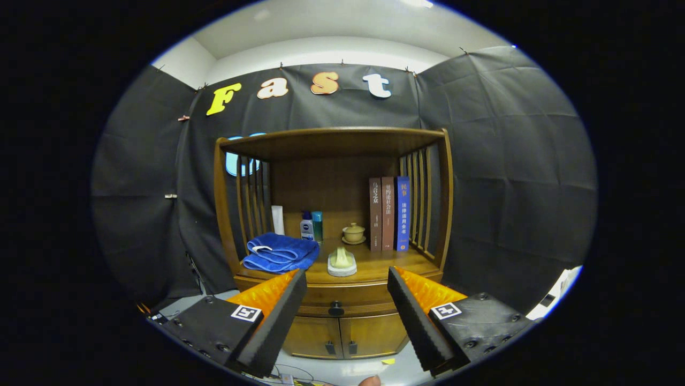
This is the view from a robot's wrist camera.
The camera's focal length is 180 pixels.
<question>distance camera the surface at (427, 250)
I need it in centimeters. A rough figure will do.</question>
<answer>It's roughly 48 cm from the lens.</answer>
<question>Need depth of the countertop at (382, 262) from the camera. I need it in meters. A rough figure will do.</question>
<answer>Looks like 0.46 m.</answer>
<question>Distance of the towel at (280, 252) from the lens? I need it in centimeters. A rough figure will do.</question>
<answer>Its depth is about 43 cm.</answer>
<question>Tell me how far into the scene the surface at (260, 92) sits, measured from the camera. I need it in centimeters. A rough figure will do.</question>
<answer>Depth: 99 cm.</answer>
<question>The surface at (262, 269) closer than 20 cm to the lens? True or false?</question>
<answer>false</answer>
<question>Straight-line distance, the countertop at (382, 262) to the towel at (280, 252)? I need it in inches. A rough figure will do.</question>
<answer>approx 11 in</answer>
